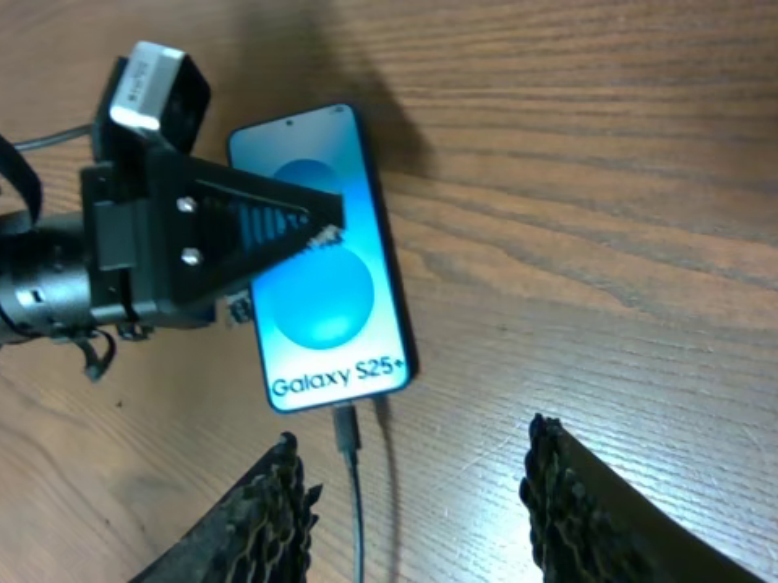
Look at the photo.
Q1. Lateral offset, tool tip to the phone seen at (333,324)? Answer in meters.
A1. left by 0.034

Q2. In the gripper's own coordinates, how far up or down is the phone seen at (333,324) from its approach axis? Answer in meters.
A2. down by 0.055

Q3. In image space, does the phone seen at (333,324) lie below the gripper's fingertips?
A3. no

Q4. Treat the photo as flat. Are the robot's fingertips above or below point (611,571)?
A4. above

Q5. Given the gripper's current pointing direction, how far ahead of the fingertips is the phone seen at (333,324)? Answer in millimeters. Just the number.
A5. 162

